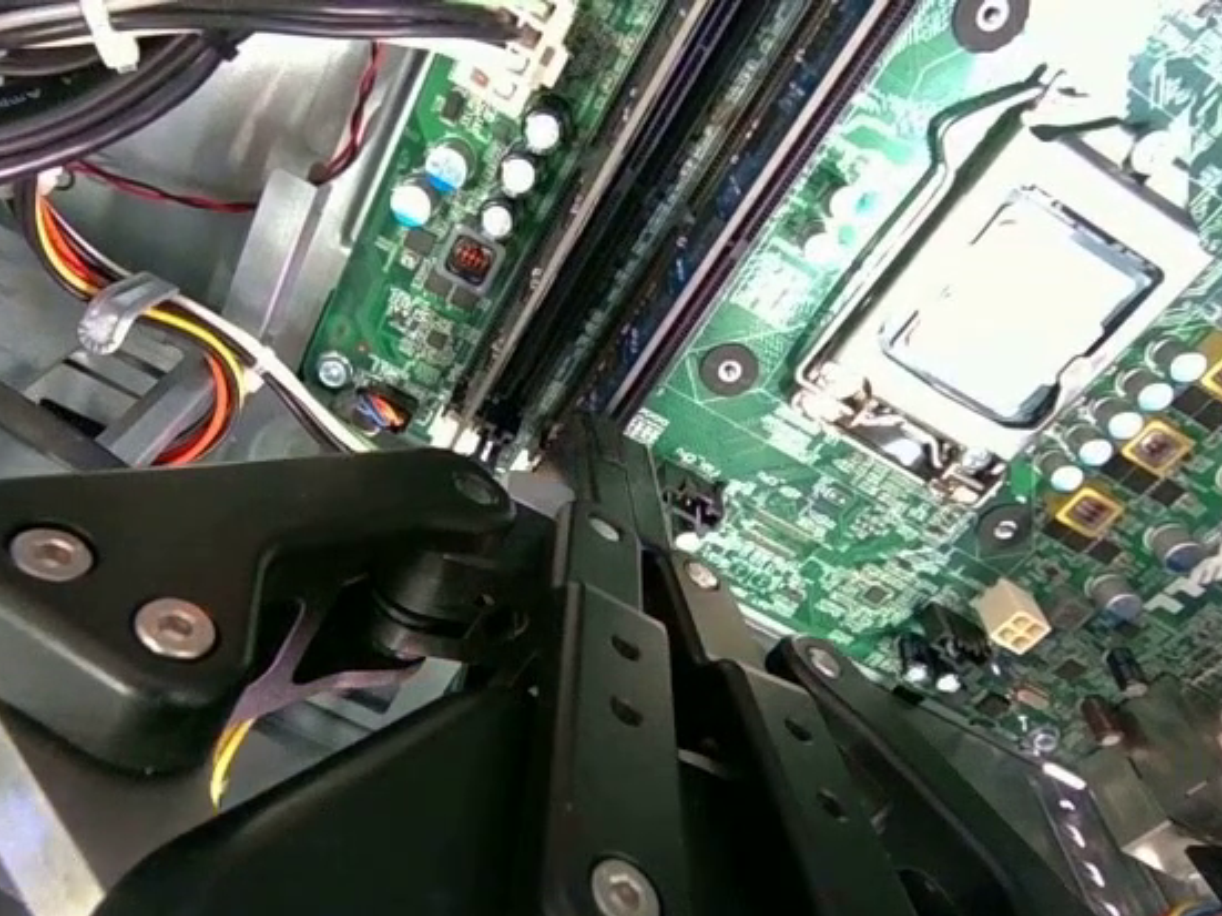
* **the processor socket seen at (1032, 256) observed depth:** 0.161 meters
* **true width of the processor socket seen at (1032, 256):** 0.051 meters
